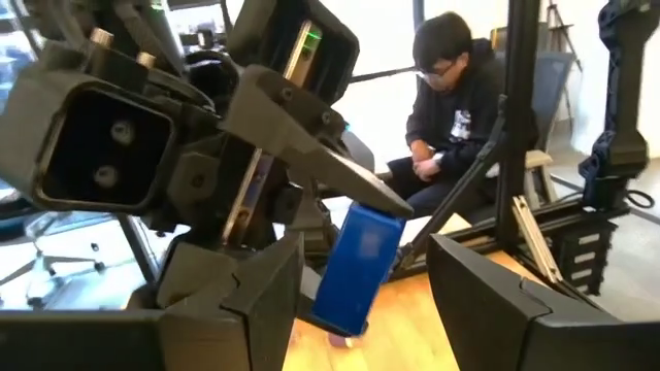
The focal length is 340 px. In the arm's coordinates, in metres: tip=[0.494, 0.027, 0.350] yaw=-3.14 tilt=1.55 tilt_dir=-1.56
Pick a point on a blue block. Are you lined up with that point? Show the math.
Blue block: pixel (356, 269)
Spot straight below the gripper: (363, 247)
Error right in the image: about -0.003 m
Error up in the image: about -0.015 m
Image right, in the arm's axes = (cos(yaw), sin(yaw)) = (cos(-3.14), sin(-3.14)) = (-1.000, -0.002)
Image up, in the arm's axes = (-sin(yaw), cos(yaw)) = (0.002, -1.000)
Move = error right * image right + error up * image up = -0.003 * (-1.000, -0.002) + (-0.015) * (0.002, -1.000) = (0.003, 0.015) m
Target = tip + move = (0.494, 0.027) + (0.003, 0.015) = (0.497, 0.042) m
Distance to move = sqrt(0.003^2 + 0.015^2) = 0.015 m
Lined up (within 0.02 m)? 0.015 < 0.02, so yes
